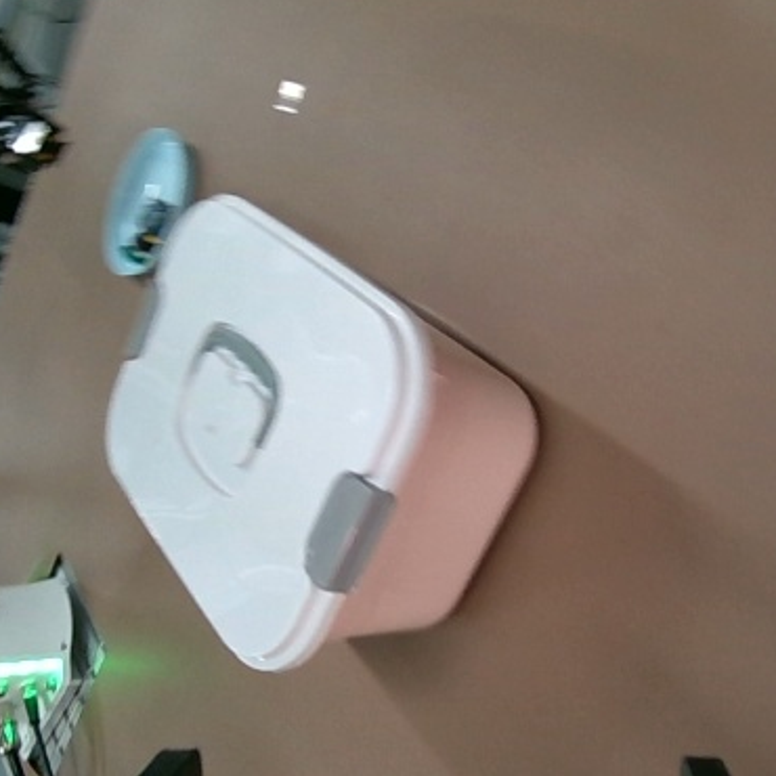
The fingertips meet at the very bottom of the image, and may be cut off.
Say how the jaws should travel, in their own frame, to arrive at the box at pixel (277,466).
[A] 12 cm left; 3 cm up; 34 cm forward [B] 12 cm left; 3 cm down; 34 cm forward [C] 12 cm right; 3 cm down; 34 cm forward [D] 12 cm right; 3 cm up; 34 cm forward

[A] 12 cm left; 3 cm up; 34 cm forward

